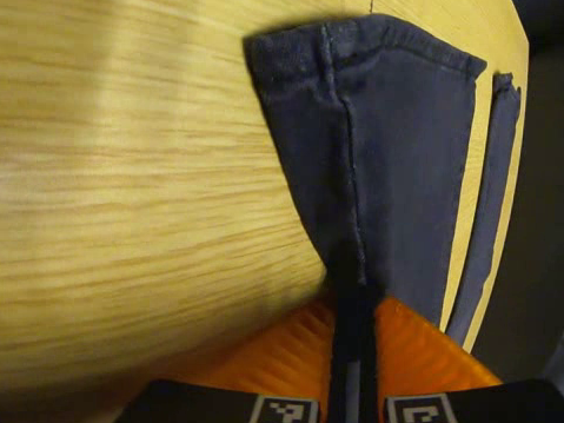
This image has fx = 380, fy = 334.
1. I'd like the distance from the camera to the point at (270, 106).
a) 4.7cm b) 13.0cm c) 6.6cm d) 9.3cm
d
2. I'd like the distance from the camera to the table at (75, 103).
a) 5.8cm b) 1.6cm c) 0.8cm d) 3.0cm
a
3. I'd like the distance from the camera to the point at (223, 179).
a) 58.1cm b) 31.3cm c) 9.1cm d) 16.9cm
c
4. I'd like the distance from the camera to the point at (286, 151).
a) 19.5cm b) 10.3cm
b
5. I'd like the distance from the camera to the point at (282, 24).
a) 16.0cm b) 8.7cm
b
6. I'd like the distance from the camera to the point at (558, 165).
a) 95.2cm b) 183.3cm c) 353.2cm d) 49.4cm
d
